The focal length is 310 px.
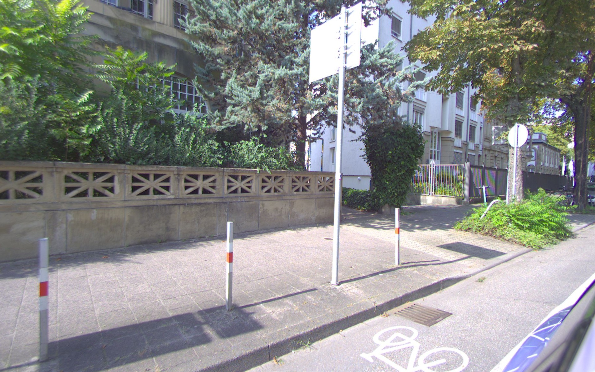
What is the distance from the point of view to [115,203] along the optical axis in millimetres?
5166

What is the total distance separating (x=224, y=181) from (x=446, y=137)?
27.1 meters

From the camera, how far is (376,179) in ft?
35.4

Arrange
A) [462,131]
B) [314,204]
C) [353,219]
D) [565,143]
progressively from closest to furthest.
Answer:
[314,204]
[353,219]
[462,131]
[565,143]

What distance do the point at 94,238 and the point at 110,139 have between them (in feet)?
5.17

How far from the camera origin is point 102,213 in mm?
5029

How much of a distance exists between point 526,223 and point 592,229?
3.85 m

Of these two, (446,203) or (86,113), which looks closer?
(86,113)

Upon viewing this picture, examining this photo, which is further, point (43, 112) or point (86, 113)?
point (86, 113)

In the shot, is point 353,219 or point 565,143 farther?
point 565,143

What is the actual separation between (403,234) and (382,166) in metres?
3.59

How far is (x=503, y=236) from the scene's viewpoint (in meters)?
7.77

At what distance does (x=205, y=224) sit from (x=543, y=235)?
811cm

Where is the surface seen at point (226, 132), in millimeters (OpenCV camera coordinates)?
(-1999, -1427, 9211)

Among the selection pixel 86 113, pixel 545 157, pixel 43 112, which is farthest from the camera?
pixel 545 157

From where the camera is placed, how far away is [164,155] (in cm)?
593

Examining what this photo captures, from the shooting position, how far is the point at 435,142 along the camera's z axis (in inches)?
1083

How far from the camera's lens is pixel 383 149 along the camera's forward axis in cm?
1039

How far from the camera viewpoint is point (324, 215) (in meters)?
8.56

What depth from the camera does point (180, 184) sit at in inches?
232

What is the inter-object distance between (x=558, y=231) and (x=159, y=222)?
9.85 m

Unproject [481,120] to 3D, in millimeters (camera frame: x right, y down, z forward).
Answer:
(20354, -6421, 33282)

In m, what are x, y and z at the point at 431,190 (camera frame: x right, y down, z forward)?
(7.93, 0.45, 17.65)
